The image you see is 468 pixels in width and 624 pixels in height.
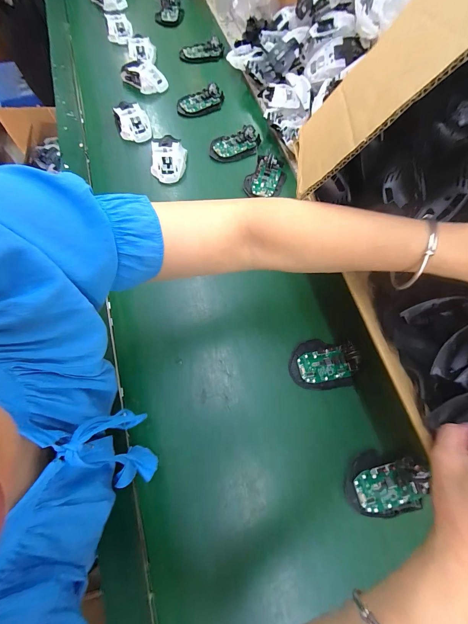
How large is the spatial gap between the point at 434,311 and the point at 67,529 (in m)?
0.406

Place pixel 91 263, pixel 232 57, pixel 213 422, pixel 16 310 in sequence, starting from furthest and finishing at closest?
pixel 232 57
pixel 213 422
pixel 91 263
pixel 16 310

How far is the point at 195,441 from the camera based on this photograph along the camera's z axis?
35.8 cm

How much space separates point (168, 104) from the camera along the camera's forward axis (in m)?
0.599

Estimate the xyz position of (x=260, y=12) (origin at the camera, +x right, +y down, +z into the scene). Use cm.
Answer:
(6.8, -78.9, 68.7)

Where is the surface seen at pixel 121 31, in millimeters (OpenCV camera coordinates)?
(-285, -705, 656)

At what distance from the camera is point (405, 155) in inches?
11.84

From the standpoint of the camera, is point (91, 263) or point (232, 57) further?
point (232, 57)

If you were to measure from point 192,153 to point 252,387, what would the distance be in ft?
1.594

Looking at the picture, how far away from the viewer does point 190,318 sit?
409 millimetres

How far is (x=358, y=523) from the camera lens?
309 mm

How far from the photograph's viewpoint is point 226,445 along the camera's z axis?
0.361m

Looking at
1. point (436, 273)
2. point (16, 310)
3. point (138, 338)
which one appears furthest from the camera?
point (138, 338)

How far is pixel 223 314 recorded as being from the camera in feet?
1.359

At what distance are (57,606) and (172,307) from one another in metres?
0.322

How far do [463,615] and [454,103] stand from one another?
0.457 m

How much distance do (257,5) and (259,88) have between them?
0.246 m

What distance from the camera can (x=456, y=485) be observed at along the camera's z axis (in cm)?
19.2

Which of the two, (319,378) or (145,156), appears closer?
(319,378)

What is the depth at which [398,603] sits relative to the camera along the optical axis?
0.564ft

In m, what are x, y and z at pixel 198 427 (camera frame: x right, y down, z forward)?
(-0.052, 0.167, 0.358)

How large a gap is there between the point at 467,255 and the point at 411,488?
0.303m

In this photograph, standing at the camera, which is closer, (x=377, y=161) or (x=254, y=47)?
(x=377, y=161)
